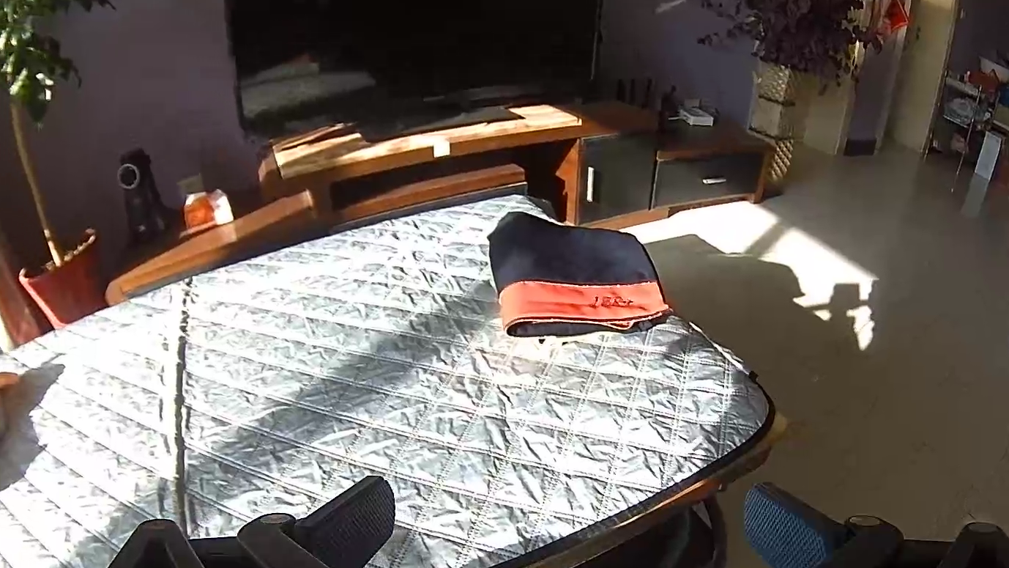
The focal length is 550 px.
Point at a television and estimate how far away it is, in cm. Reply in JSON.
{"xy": [389, 12], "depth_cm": 111.5}
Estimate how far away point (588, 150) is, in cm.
152.1
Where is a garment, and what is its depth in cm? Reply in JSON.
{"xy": [564, 279], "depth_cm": 63.2}
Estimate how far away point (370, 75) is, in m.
1.20
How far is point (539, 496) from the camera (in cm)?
47.9
